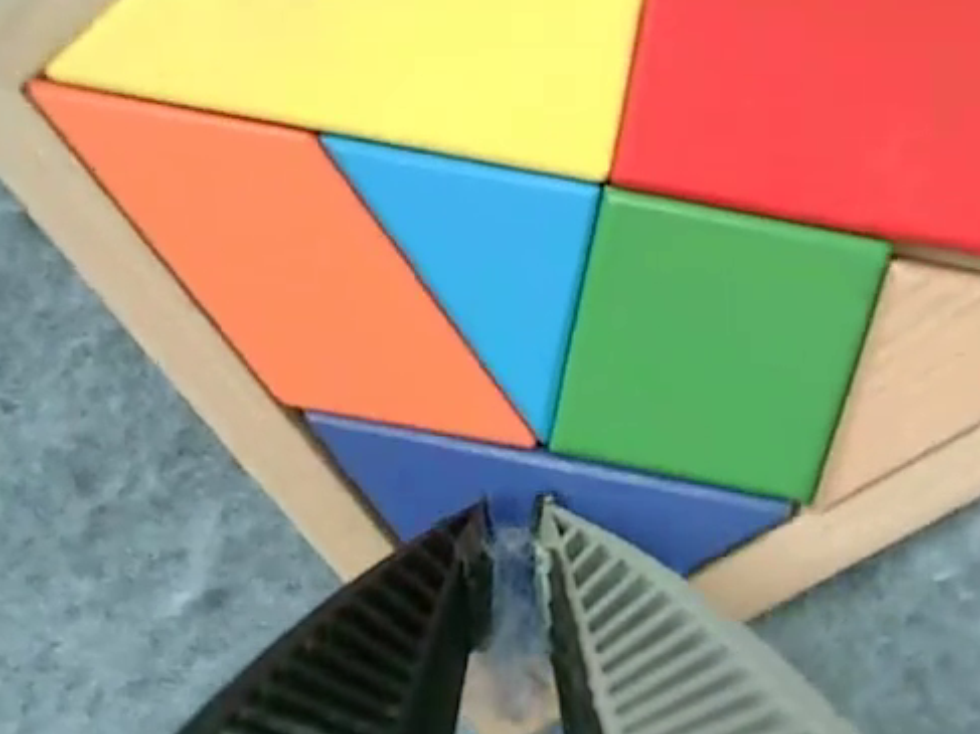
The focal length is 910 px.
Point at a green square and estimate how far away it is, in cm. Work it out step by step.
Pixel: (715, 348)
Edges: (576, 317), (852, 376)
Apparent span = sqrt((852 - 576)^2 + (376 - 317)^2) = 282 px
Real span ≈ 3.5 cm
Distance from the camera = focal length * real span / apparent span = 910 * 3.5 / 282 = 11.3 cm
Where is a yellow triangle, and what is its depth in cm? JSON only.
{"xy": [383, 33], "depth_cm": 10.4}
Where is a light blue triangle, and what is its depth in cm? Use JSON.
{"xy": [483, 254], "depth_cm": 11.3}
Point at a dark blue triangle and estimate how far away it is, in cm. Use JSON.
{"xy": [562, 495], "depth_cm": 12.4}
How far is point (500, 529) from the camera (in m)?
0.126
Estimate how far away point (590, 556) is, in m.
0.113
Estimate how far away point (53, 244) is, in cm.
12.6
